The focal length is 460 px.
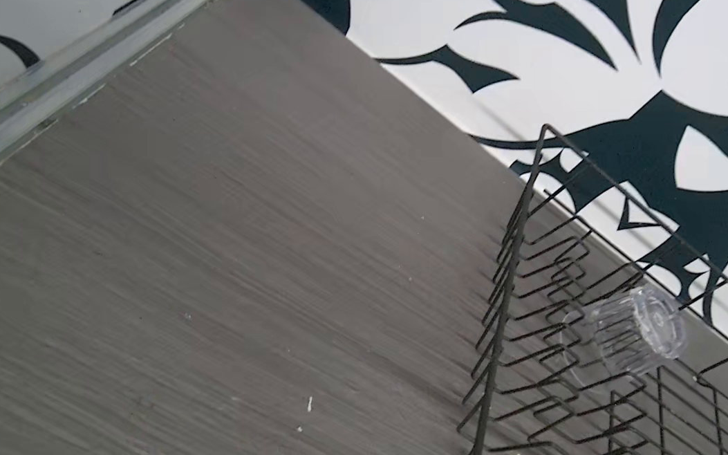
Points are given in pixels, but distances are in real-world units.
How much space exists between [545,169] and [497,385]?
0.317 m

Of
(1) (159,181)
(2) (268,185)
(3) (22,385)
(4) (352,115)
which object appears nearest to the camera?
(3) (22,385)

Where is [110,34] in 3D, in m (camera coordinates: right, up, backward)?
(-0.226, 0.163, -0.484)

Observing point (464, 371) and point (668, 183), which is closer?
point (464, 371)

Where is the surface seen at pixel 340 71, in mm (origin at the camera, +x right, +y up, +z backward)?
(-20, 158, -534)

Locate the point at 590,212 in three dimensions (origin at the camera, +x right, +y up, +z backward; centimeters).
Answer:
(32.8, 2.0, -62.5)

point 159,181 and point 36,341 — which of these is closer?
point 36,341

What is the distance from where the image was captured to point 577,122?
1.828 ft

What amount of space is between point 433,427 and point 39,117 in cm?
36.4

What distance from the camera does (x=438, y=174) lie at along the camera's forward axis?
52.4cm

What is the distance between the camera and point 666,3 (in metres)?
0.446

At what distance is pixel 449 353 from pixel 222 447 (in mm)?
199

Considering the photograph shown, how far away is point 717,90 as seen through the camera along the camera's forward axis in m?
0.471

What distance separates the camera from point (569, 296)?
0.517 m

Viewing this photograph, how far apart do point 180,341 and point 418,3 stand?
0.421 metres

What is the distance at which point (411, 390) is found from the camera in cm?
37.7

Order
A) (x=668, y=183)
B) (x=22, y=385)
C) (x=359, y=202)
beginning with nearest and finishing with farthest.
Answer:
(x=22, y=385) < (x=359, y=202) < (x=668, y=183)

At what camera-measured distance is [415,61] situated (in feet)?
1.934

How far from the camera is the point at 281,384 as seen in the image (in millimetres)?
340

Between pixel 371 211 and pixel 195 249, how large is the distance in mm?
162

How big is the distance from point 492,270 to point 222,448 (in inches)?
12.04

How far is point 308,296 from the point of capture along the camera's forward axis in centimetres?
38.4

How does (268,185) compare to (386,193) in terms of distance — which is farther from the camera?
(386,193)
